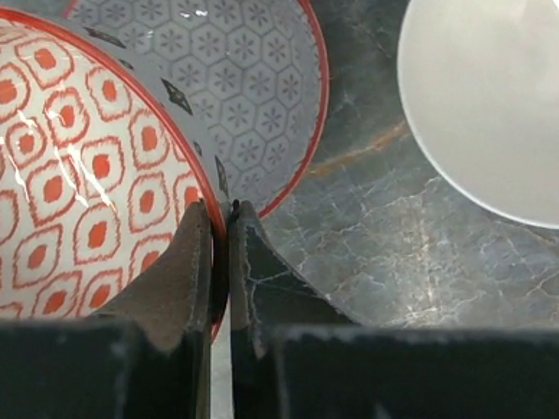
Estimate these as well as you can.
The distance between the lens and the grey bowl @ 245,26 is 7.7 inches.
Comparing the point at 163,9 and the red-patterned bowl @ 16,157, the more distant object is the point at 163,9.
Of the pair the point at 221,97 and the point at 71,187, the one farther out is the point at 221,97.
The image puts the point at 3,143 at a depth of 6.3 inches.
